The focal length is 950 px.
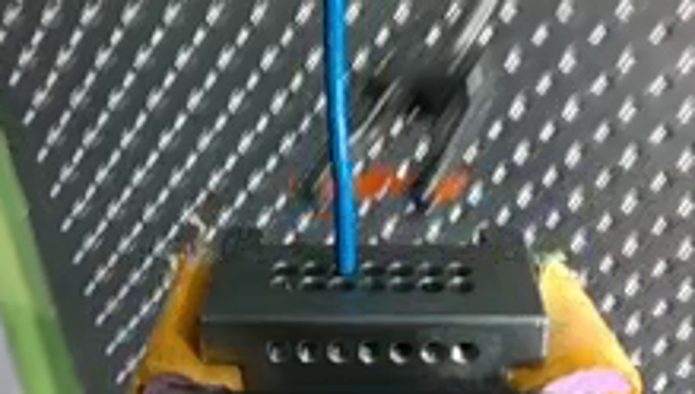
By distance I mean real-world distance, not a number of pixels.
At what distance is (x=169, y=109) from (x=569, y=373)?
12.80 inches

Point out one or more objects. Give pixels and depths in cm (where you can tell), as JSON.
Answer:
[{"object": "black perforated connector", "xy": [376, 316], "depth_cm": 11.1}, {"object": "dark clip", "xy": [423, 106]}]

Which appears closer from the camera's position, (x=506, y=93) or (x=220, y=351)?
(x=220, y=351)

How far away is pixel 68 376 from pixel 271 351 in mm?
461

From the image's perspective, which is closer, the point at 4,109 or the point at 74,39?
the point at 74,39

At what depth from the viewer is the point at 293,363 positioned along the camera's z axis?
0.374 feet

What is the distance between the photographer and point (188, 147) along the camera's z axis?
0.423 m

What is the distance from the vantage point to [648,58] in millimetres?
332

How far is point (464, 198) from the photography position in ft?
1.274

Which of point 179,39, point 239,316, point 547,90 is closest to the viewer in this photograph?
point 239,316

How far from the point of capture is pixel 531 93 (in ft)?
1.163

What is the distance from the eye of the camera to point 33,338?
53.4 centimetres

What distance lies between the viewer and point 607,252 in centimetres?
38.0

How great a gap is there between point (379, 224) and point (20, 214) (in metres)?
0.192

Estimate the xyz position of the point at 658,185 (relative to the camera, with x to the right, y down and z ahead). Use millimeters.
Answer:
(117, -4, 359)

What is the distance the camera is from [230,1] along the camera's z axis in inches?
14.79

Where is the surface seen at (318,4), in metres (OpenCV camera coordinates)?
(-0.011, -0.074, 0.364)
